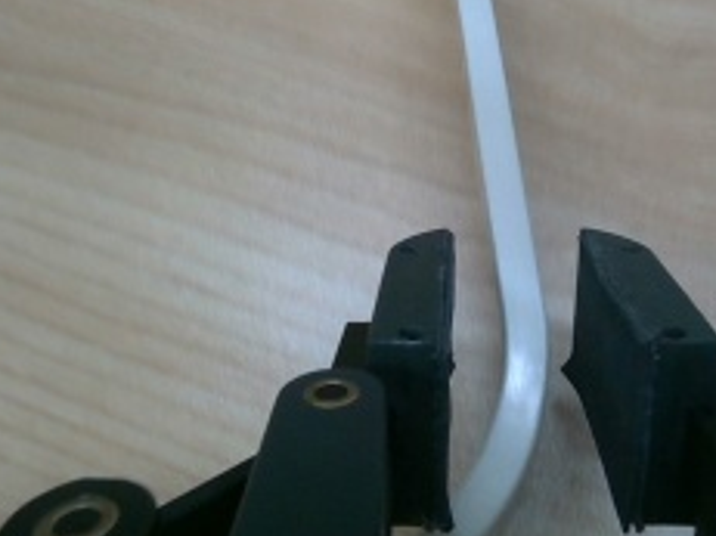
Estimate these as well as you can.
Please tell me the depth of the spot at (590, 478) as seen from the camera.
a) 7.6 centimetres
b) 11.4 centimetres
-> b) 11.4 centimetres
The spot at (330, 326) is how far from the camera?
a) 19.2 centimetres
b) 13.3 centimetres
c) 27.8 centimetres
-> b) 13.3 centimetres
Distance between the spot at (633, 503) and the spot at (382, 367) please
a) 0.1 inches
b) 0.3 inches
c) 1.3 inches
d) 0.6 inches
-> c) 1.3 inches
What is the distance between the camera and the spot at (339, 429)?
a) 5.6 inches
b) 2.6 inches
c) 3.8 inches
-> b) 2.6 inches
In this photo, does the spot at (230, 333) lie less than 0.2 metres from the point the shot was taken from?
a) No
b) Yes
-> b) Yes
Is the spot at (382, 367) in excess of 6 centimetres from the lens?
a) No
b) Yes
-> b) Yes
